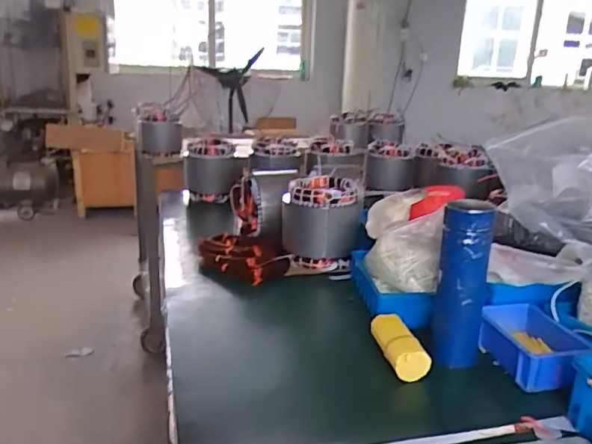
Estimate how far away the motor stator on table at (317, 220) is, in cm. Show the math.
Opposite edges: (321, 174), (321, 260)
True size ≈ 17.6 cm
Size in pixels = 260 − 174 = 86 px
Focal length ≈ 510 px
Depth = focal length × true size ÷ size in pixels = 510 × 17.6 ÷ 86 = 104.4 cm
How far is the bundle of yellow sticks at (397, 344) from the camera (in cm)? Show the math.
Opposite edges: (378, 315), (421, 379)
True size ≈ 10.4 cm
Size in pixels = √((421 − 378)² + (379 − 315)²) = 77 px
Depth = focal length × true size ÷ size in pixels = 510 × 10.4 ÷ 77 = 68.9 cm
